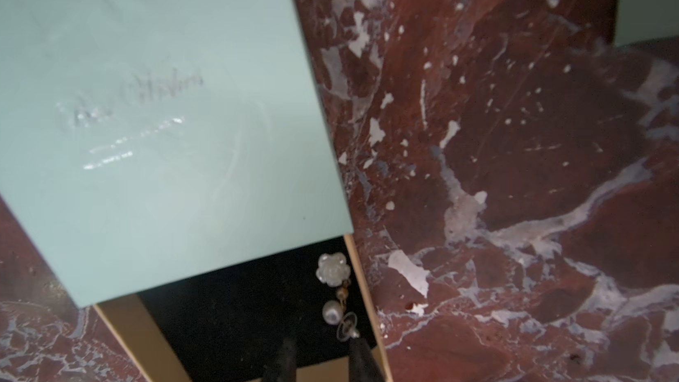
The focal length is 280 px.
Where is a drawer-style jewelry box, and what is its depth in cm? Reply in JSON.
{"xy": [140, 114], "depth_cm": 7.0}
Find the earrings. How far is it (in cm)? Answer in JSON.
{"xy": [334, 280], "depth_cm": 9.7}
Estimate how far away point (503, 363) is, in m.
0.142
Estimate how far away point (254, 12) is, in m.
0.062
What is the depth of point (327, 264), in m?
0.096
